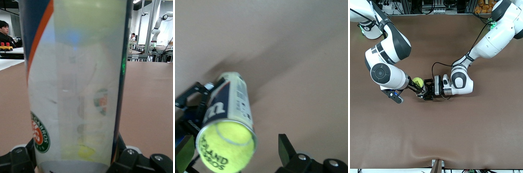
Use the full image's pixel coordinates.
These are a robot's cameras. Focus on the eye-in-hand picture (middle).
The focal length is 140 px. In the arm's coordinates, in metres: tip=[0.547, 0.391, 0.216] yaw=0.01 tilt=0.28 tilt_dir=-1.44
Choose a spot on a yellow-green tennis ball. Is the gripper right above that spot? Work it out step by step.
Yellow-green tennis ball: pixel (225, 144)
Going straight down, the gripper lands at: (236, 134)
Gap right in the image: about -0.013 m
Gap up in the image: about -0.011 m
Image right, in the arm's axes = (cos(yaw), sin(yaw)) = (cos(0.01), sin(0.01)) = (1.000, 0.010)
Image up, in the arm's axes = (-sin(yaw), cos(yaw)) = (-0.010, 1.000)
Move = gap right * image right + gap up * image up = -0.013 * (1.000, 0.010) + (-0.011) * (-0.010, 1.000) = (-0.013, -0.011) m
Goal = tip + move = (0.547, 0.391) + (-0.013, -0.011) = (0.534, 0.380) m
Length of the move = sqrt((-0.013)^2 + (-0.011)^2) = 0.017 m
Lined up (within 0.02 m)? 0.017 < 0.02, so yes
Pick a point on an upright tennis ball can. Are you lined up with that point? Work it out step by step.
Upright tennis ball can: pixel (231, 100)
Going straight down, the gripper lands at: (236, 134)
Gap right in the image: about -0.007 m
Gap up in the image: about 0.019 m
Image right, in the arm's axes = (cos(yaw), sin(yaw)) = (cos(0.01), sin(0.01)) = (1.000, 0.010)
Image up, in the arm's axes = (-sin(yaw), cos(yaw)) = (-0.010, 1.000)
Move = gap right * image right + gap up * image up = -0.007 * (1.000, 0.010) + 0.019 * (-0.010, 1.000) = (-0.007, 0.019) m
Goal = tip + move = (0.547, 0.391) + (-0.007, 0.019) = (0.540, 0.410) m
Length of the move = sqrt((-0.007)^2 + 0.019^2) = 0.02025 m
Lined up (within 0.02 m)? 0.02025 >= 0.02, so no
